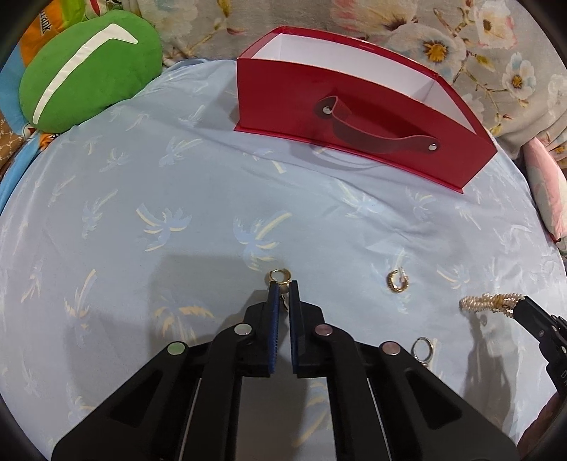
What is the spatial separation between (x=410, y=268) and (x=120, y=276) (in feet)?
0.730

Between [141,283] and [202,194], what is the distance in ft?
0.285

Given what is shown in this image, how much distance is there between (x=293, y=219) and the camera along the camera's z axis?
16.7 centimetres

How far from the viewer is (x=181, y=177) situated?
7.07 inches

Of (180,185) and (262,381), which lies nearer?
(262,381)

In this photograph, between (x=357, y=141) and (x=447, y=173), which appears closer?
(x=357, y=141)

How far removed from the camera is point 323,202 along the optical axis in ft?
0.588

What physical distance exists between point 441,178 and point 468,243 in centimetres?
9.8

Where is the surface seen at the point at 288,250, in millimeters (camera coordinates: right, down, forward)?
(4, 14, 152)

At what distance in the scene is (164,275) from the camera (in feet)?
0.425

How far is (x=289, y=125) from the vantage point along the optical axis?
0.726 feet

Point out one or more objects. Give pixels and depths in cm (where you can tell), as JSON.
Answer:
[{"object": "red box", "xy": [354, 117], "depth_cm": 19.4}, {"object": "blue palm-print sheet", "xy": [177, 177], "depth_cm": 17.9}, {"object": "gold hoop earring", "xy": [279, 276]}]

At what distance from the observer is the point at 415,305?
137 millimetres

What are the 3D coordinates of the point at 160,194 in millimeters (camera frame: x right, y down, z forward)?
(-107, -31, 167)

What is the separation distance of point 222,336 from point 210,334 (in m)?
0.049

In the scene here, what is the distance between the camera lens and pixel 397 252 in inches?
6.37

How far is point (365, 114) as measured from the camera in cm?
18.8

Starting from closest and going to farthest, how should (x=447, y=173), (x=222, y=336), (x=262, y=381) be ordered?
(x=222, y=336) < (x=262, y=381) < (x=447, y=173)
